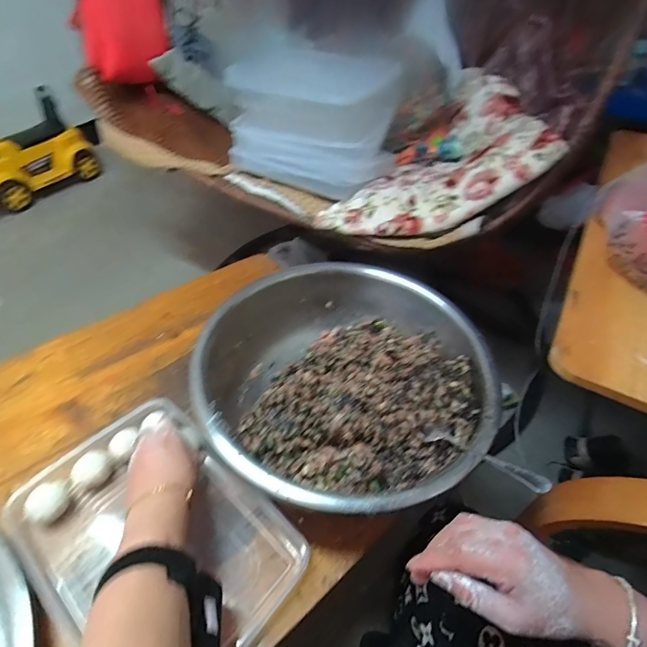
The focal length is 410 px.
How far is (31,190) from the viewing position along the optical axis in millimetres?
1838

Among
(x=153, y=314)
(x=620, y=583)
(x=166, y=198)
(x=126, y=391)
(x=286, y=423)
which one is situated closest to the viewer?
(x=620, y=583)

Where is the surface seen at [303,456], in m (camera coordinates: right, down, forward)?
(-0.025, 0.162, 0.504)

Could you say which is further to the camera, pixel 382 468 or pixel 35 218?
pixel 35 218

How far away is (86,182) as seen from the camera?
6.628 ft

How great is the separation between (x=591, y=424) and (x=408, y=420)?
0.89m

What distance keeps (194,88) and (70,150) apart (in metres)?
1.11

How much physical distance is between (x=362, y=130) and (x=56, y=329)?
49.03 inches

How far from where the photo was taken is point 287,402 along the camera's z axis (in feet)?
1.88

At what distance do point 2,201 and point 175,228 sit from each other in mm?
750

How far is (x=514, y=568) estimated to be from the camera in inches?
12.11

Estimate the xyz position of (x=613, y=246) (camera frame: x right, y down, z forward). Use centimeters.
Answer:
(40.8, -10.9, 58.2)

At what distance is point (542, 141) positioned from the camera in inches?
26.44

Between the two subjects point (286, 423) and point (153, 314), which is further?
point (153, 314)

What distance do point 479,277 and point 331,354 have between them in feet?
3.75

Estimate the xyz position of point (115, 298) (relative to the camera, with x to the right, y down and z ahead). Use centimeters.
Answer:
(-80.0, -9.6, 158.6)

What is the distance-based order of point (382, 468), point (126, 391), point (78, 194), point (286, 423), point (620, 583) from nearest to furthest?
point (620, 583) < point (382, 468) < point (286, 423) < point (126, 391) < point (78, 194)

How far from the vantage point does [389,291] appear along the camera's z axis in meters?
0.68

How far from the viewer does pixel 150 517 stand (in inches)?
14.03

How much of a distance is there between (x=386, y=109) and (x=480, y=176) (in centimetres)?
45.2

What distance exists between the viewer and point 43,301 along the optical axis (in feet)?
5.03

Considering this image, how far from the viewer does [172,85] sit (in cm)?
118.0

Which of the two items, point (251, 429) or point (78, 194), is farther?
point (78, 194)
